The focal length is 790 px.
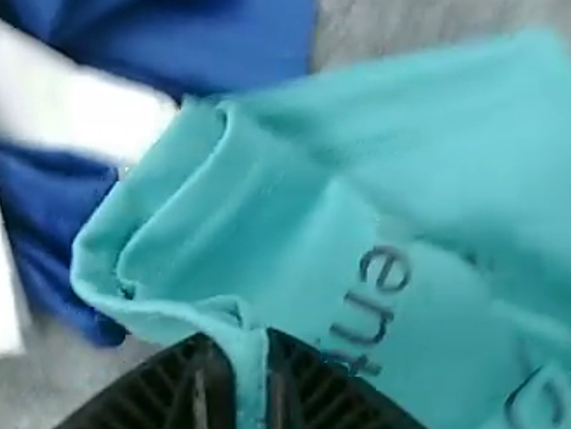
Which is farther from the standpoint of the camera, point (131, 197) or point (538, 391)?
point (538, 391)

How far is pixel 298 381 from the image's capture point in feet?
0.385

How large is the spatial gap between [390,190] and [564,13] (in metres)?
0.074

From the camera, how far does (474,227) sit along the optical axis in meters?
0.197

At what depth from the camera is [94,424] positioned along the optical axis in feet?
0.340

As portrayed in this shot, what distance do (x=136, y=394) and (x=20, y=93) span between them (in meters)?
0.083

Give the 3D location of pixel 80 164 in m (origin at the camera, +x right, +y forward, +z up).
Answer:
(-0.043, 0.166, 0.010)

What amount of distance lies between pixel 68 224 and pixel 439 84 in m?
0.096

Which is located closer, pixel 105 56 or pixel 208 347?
pixel 208 347

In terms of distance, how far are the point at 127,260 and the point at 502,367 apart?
92 millimetres

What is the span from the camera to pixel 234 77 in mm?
203

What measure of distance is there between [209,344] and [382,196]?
8.3cm

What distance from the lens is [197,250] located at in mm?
162

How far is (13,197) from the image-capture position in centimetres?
16.4

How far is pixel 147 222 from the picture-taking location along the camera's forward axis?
159mm

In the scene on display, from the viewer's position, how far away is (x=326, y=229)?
0.572 feet

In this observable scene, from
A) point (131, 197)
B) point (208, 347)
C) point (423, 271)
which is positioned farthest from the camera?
point (423, 271)

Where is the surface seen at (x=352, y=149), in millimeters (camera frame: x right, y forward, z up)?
(17, 196, 16)

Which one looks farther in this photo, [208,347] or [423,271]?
[423,271]

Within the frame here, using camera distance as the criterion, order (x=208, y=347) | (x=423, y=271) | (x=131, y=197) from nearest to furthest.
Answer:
(x=208, y=347) < (x=131, y=197) < (x=423, y=271)

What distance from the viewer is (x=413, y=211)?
19.7cm

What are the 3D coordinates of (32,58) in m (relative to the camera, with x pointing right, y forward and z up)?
(-0.055, 0.170, 0.034)

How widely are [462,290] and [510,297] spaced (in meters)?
0.021
